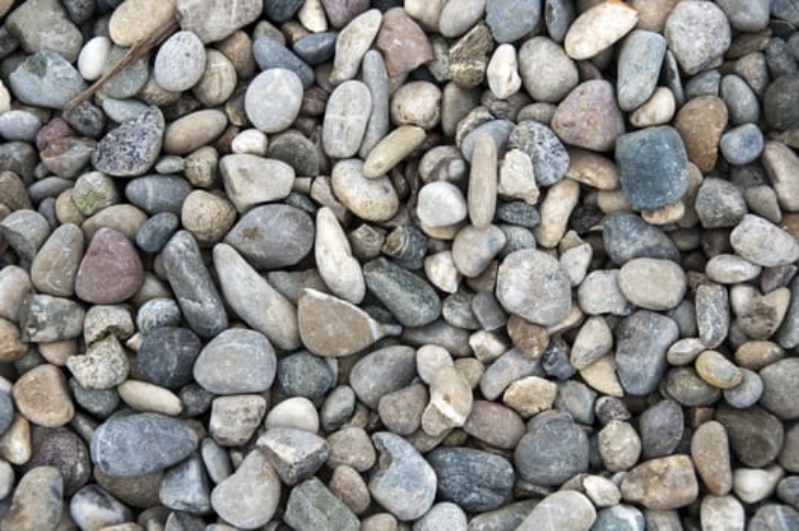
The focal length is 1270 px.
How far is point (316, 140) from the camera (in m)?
0.62
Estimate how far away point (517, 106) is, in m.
0.61
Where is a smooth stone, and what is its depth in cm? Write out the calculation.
Pixel: (256, 299)
Edge pixels: (214, 246), (297, 346)
Span in pixels = sqrt((297 - 214)^2 + (346 - 246)^2) = 130 px
Real span: about 6.0 cm
Distance = focal length * real span / span in pixels = 1270 * 6.0 / 130 = 58.6 cm
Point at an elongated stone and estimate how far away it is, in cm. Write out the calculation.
Pixel: (193, 285)
Edge pixels: (173, 237), (213, 336)
Span in pixels = sqrt((213 - 173)^2 + (336 - 237)^2) = 107 px
Real span: about 4.9 cm
Distance = focal length * real span / span in pixels = 1270 * 4.9 / 107 = 58.2 cm
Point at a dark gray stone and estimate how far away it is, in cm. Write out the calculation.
Pixel: (141, 443)
Edge pixels: (91, 449), (196, 437)
Span in pixels = sqrt((196 - 91)^2 + (449 - 437)^2) = 106 px
Real span: about 4.6 cm
Distance = focal length * real span / span in pixels = 1270 * 4.6 / 106 = 55.1 cm
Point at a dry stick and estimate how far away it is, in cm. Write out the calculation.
Pixel: (126, 61)
Edge pixels: (65, 111), (176, 20)
Span in pixels = sqrt((176 - 65)^2 + (111 - 20)^2) = 144 px
Real span: about 6.9 cm
Distance = focal length * real span / span in pixels = 1270 * 6.9 / 144 = 60.9 cm
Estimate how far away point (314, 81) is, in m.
0.62
